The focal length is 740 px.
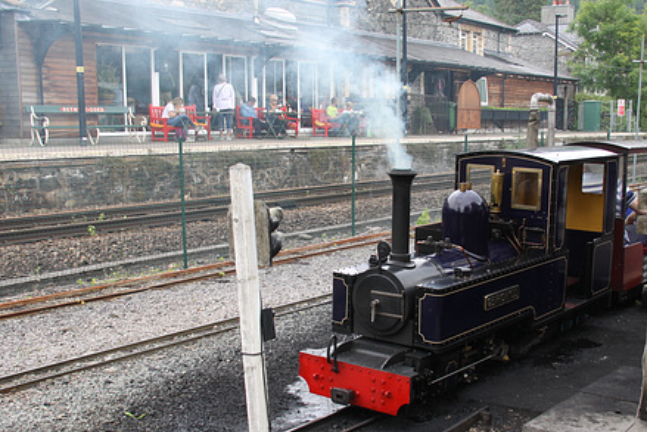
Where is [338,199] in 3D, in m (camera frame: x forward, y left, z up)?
(18.22, -0.37, 0.39)

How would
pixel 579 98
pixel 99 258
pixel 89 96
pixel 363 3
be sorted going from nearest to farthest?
pixel 99 258 < pixel 89 96 < pixel 363 3 < pixel 579 98

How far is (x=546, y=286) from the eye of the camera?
8188mm

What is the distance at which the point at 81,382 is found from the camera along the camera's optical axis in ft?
25.4

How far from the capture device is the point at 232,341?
9091 millimetres

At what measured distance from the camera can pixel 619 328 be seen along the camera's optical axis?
31.8 ft

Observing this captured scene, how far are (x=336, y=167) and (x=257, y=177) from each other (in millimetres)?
2947

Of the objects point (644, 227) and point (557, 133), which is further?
point (557, 133)

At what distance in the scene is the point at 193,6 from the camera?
2732 centimetres

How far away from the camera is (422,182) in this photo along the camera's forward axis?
21.4 meters

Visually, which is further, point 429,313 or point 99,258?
point 99,258

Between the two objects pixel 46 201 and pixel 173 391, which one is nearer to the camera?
pixel 173 391

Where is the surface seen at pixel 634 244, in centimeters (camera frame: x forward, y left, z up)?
(1072, -459, -41)

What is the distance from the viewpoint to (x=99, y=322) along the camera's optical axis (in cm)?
983

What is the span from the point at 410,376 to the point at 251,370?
117 inches

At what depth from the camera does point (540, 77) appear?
37.9 metres

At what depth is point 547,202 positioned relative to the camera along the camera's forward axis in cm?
797

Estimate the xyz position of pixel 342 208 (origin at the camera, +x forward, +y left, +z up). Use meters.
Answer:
(17.95, -0.47, 0.18)

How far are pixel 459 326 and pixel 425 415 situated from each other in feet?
3.01

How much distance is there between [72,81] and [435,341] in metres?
18.0

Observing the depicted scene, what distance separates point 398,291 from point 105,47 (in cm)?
1808

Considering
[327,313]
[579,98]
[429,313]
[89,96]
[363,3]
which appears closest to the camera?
[429,313]

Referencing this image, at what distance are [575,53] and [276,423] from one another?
3896cm
